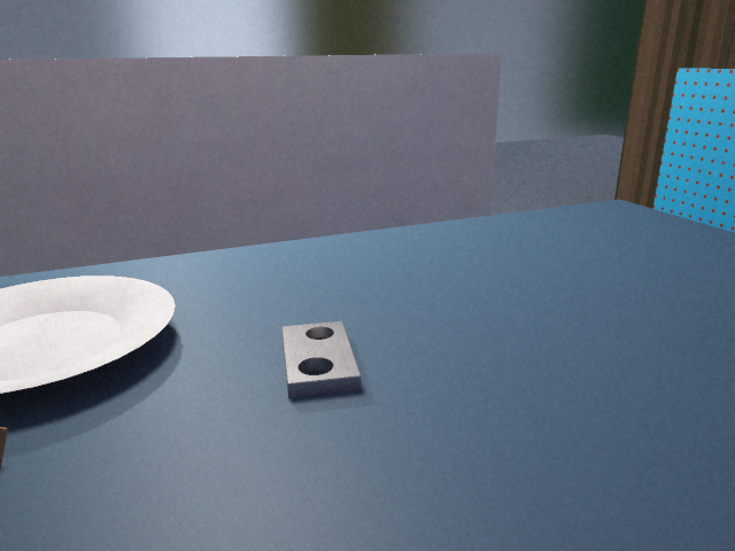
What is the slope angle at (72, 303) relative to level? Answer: 27°
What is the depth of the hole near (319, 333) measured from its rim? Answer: 7 mm
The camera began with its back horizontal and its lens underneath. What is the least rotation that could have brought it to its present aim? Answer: 69°
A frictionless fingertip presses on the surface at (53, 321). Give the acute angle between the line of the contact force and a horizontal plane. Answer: 90°
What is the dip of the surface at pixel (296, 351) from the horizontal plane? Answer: 0°
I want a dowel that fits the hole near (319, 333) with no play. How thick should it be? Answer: 17 mm
